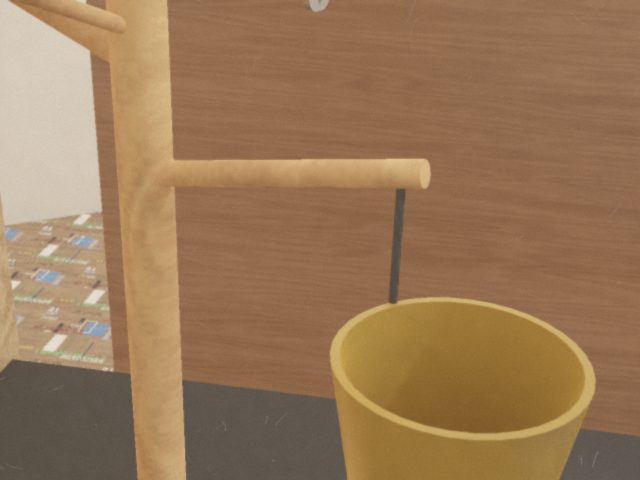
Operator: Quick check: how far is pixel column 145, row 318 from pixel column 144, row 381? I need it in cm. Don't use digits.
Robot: three centimetres
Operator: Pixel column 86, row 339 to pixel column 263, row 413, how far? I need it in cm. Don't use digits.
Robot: two hundred centimetres
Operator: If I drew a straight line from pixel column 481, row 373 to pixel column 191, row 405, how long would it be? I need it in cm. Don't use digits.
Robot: thirty-two centimetres
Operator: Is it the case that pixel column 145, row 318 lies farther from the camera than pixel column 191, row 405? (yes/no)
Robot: no
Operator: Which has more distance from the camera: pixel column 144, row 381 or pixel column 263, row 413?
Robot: pixel column 263, row 413
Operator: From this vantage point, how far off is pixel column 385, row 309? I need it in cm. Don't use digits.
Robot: thirty-one centimetres
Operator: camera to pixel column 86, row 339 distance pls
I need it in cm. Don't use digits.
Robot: two hundred forty-nine centimetres
